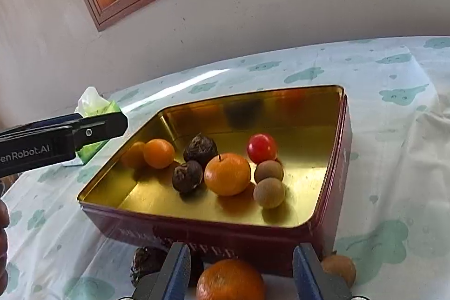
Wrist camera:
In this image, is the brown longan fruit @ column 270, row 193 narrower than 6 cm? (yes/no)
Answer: Yes
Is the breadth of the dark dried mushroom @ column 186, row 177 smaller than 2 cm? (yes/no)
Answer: No
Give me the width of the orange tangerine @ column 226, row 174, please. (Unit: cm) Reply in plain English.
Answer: roughly 4.1 cm
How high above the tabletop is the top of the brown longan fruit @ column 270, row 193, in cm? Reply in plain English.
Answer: It reaches 2.0 cm.
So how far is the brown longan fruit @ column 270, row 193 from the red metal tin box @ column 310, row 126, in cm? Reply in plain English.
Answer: About 11.6 cm.
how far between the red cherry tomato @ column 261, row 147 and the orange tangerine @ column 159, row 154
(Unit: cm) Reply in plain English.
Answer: roughly 12.7 cm
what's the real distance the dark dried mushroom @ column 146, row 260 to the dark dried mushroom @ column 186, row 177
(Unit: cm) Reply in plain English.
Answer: About 10.1 cm apart.
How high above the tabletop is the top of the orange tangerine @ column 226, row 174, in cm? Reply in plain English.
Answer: Its top is 3.2 cm up.
